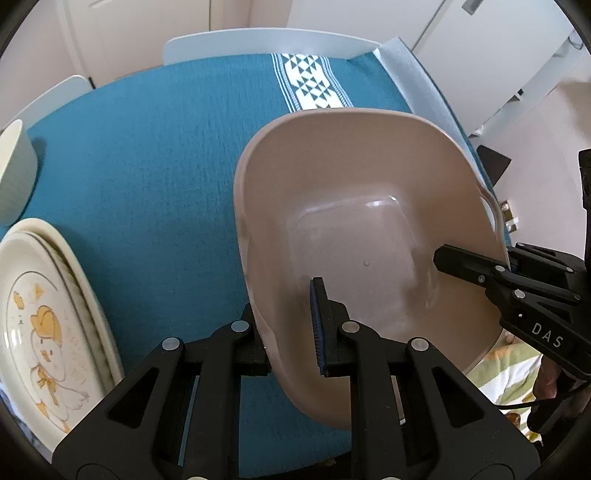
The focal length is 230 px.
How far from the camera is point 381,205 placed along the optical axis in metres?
0.161

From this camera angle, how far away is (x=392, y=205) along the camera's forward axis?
0.163m

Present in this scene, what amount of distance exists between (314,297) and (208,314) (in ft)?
0.210

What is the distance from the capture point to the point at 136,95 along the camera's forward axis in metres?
0.136

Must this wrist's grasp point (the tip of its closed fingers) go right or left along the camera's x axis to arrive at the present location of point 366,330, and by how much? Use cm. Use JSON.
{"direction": "right", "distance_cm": 2.8}

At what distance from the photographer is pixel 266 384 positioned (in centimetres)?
11.6

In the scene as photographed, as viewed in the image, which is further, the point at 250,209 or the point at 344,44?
the point at 344,44

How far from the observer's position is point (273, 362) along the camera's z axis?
0.071 meters

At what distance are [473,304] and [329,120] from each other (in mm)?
168

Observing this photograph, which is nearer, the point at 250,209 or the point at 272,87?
the point at 250,209

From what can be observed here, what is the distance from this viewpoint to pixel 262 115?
15.8cm

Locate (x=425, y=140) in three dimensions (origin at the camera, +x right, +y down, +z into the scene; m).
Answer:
(0.089, -0.059, 0.123)

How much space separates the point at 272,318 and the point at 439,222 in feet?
0.473

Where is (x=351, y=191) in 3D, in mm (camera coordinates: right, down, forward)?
(41, -26, 152)

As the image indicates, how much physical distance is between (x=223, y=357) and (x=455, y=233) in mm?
170

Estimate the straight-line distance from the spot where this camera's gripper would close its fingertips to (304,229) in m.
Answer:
0.039

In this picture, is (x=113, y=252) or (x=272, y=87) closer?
(x=113, y=252)

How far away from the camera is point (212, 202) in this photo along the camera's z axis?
13.5 centimetres

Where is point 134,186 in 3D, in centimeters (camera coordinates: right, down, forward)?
(-10.6, -2.9, 12.3)

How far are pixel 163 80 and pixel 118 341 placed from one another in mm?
210

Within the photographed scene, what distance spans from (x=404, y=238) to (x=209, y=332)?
15.3 cm

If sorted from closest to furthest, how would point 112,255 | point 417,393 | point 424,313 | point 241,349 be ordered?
point 417,393, point 241,349, point 112,255, point 424,313

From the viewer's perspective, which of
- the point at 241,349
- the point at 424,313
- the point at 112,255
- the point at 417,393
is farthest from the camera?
the point at 424,313

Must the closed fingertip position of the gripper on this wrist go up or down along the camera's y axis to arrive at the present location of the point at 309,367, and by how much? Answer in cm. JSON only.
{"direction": "down", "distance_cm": 3.8}

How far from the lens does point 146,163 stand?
12.9 cm

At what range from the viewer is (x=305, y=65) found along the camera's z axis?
18.2 cm

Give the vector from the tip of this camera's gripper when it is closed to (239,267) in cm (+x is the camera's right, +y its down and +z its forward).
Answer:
(-3.1, -1.2, 0.1)
